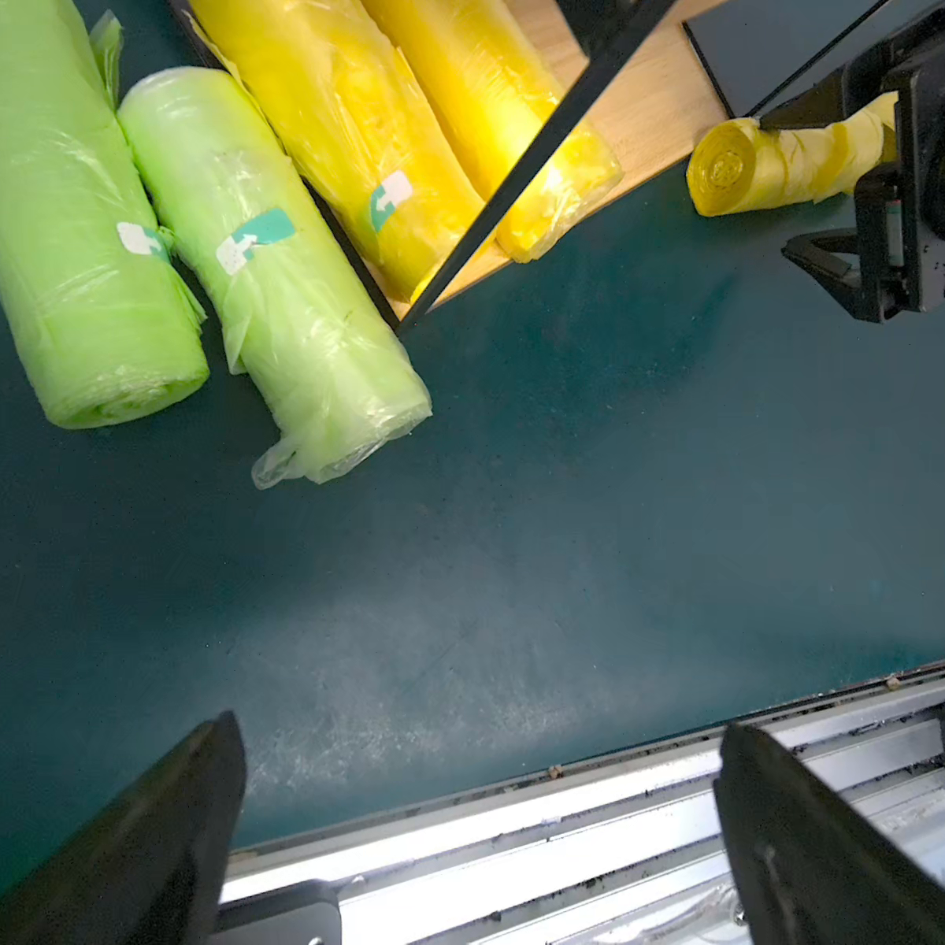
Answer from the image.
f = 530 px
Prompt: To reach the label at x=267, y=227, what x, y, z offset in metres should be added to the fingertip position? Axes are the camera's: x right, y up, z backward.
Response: (-0.074, 0.124, -0.087)

